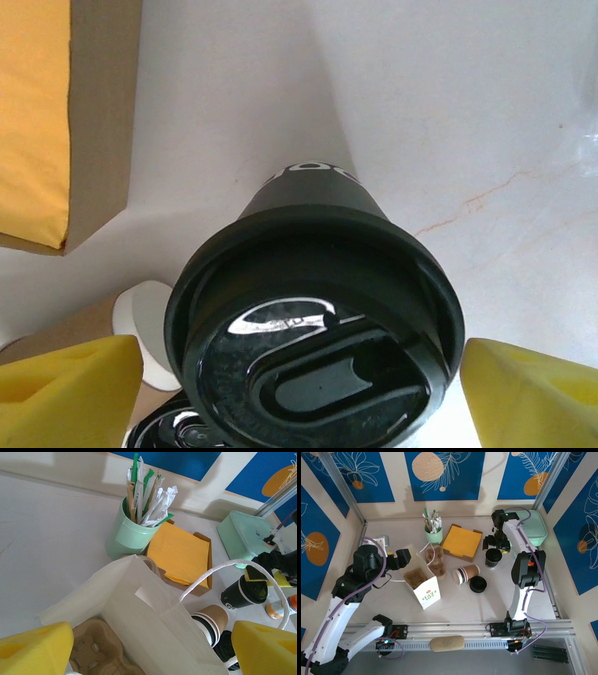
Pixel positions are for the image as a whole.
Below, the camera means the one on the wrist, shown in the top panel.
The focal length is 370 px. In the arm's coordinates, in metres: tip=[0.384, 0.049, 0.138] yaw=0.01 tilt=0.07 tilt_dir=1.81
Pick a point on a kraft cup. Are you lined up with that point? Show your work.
Kraft cup: at (65, 328)
Where the gripper would land: (302, 355)
Gap right in the picture ≈ -0.126 m
Gap up in the picture ≈ -0.059 m (measured parallel to the ground, though from here the point appears above the landing spot)
Picture right, in the arm's axes = (cos(yaw), sin(yaw)) = (cos(0.01), sin(0.01)) = (1.000, 0.010)
Picture up, in the arm's axes = (-sin(yaw), cos(yaw)) = (-0.010, 1.000)
Move = gap right * picture right + gap up * picture up = -0.126 * (1.000, 0.010) + (-0.059) * (-0.010, 1.000) = (-0.125, -0.060) m
Goal = tip + move = (0.384, 0.049) + (-0.125, -0.060) = (0.259, -0.011) m
Distance to move = sqrt((-0.125)^2 + (-0.060)^2) = 0.139 m
Lined up (within 0.02 m)? 0.139 >= 0.02, so no
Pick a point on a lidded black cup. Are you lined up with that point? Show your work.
Lidded black cup: at (313, 326)
Where the gripper would land: (302, 355)
Gap right in the picture ≈ 0.002 m
Gap up in the picture ≈ 0.012 m
Picture right, in the arm's axes = (cos(yaw), sin(yaw)) = (cos(0.01), sin(0.01)) = (1.000, 0.010)
Picture up, in the arm's axes = (-sin(yaw), cos(yaw)) = (-0.010, 1.000)
Move = gap right * picture right + gap up * picture up = 0.002 * (1.000, 0.010) + 0.012 * (-0.010, 1.000) = (0.002, 0.012) m
Goal = tip + move = (0.384, 0.049) + (0.002, 0.012) = (0.386, 0.061) m
Distance to move = sqrt(0.002^2 + 0.012^2) = 0.012 m
Lined up (within 0.02 m)? 0.012 < 0.02, so yes
